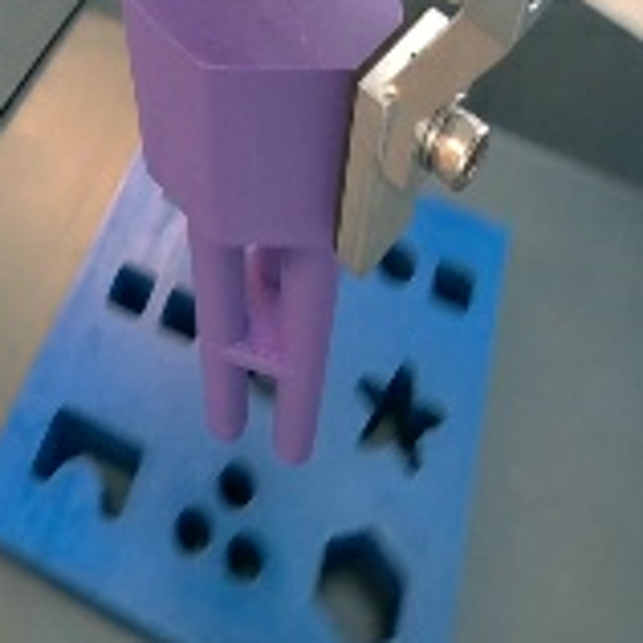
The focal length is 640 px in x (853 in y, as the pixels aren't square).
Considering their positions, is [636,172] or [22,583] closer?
[22,583]

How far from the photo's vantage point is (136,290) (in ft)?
1.193

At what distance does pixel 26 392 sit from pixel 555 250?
0.345 metres

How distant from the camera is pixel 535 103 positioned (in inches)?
18.31

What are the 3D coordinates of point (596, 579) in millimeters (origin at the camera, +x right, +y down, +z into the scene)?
(147, 104, 367)

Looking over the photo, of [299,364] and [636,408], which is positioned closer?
[299,364]

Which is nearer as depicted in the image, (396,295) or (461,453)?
(461,453)

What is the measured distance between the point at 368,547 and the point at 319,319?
0.174 metres

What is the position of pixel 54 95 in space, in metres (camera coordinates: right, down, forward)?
(-0.204, -0.129, 0.459)

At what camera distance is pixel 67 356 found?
32.8 cm

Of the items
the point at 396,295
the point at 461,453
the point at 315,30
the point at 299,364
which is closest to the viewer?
the point at 315,30

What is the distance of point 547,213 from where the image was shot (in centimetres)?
46.1

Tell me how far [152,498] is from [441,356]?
0.528ft

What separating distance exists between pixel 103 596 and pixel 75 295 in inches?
4.91

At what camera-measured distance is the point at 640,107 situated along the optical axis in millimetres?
444

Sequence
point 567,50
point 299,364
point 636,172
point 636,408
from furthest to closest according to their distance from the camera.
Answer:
point 636,172 > point 567,50 > point 636,408 > point 299,364

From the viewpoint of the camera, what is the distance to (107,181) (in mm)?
434

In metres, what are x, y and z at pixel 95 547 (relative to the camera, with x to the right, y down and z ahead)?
(-0.106, 0.080, 0.294)

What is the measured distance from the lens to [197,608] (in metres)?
0.289

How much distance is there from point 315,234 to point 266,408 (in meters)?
0.197

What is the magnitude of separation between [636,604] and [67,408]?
0.311m

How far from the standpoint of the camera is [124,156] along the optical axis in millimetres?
444

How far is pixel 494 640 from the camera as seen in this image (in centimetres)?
34.9
